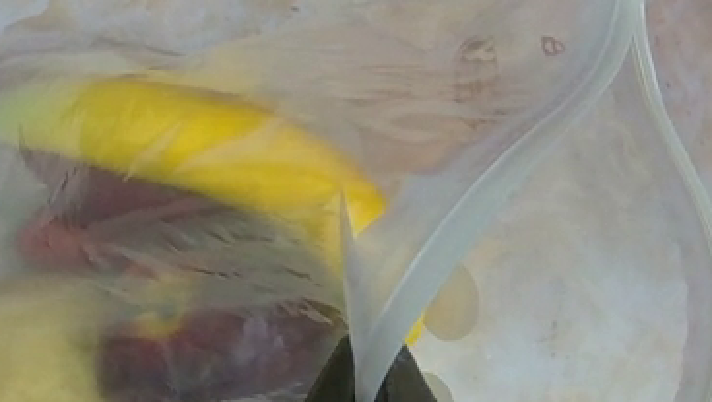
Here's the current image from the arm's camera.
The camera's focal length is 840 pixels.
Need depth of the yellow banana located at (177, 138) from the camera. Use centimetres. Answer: 28
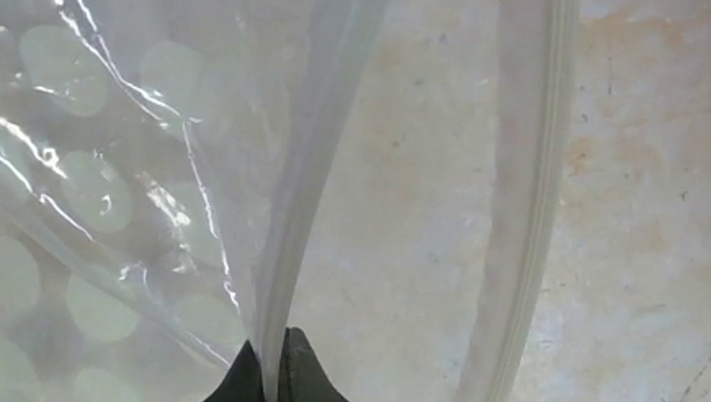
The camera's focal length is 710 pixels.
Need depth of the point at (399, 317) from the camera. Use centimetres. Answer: 30
